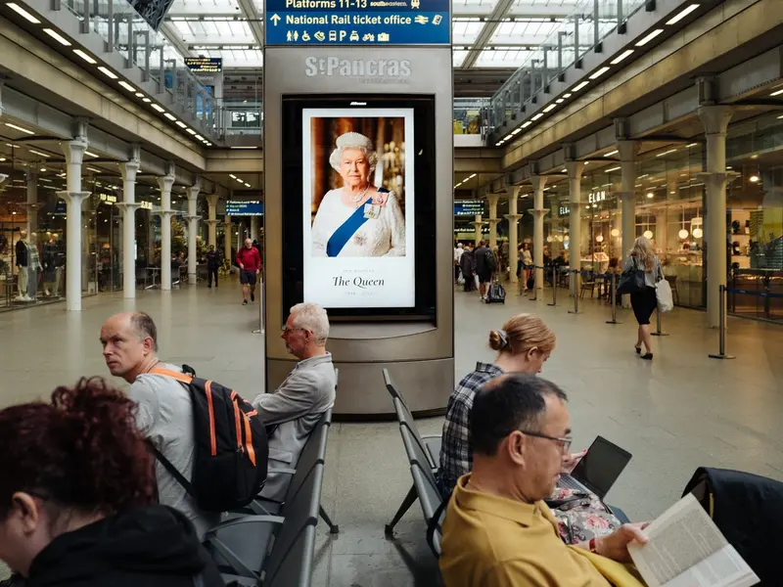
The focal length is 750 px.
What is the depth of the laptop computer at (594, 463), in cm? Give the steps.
Endpoints: (601, 436), (565, 487)
Real span ≈ 26.6 cm
Span in pixels = √((601 − 565)² + (487 − 436)²) = 62 px
Depth = focal length × real span / span in pixels = 750 × 26.6 / 62 = 321.8 cm
